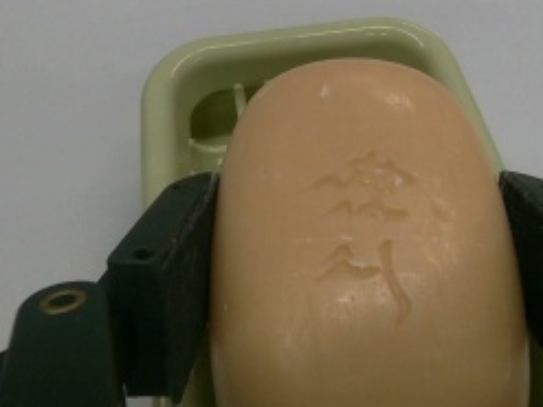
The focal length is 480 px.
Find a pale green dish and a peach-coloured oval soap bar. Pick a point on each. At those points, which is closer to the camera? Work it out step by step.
Pale green dish: at (209, 75), depth ~ 12.9 cm
Peach-coloured oval soap bar: at (370, 337), depth ~ 6.5 cm
Compare the depths: 6.5 < 12.9
Closer: peach-coloured oval soap bar
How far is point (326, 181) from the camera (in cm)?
7.5
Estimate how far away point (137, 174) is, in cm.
14.5
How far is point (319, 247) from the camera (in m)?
0.070
